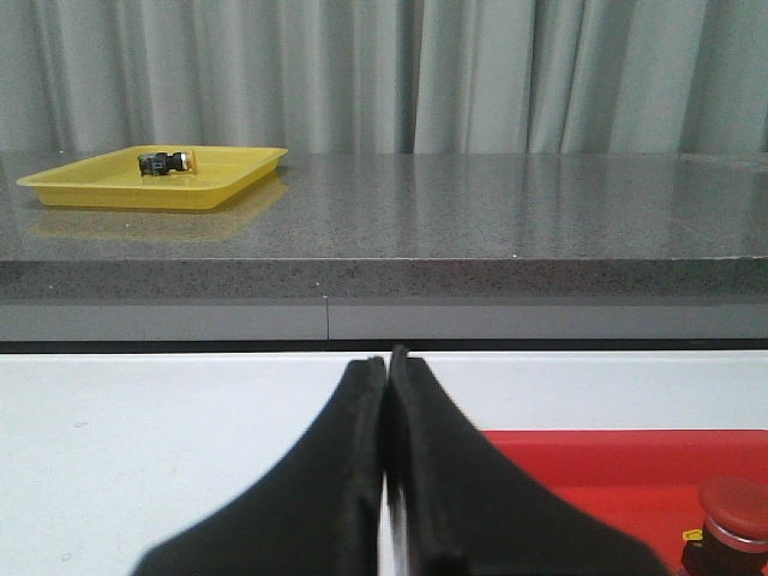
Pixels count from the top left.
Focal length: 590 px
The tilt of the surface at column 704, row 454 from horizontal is 66°.
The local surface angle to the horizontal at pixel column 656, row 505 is 1°.
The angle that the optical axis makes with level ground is 22°.
